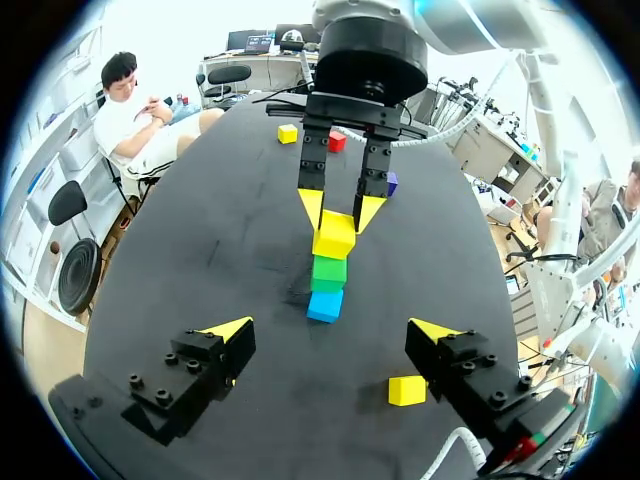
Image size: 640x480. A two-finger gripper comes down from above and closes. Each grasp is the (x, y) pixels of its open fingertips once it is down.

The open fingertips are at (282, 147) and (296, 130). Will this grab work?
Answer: Yes

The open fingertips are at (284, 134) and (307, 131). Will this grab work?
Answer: No

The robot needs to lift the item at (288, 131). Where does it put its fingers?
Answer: [[274, 139], [299, 135]]

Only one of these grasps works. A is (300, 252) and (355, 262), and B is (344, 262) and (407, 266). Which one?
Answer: A

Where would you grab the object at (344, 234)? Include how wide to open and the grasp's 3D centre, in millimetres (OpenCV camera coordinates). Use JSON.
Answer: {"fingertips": [[292, 254], [363, 260]], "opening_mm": 68, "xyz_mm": [-1, 12, 196]}

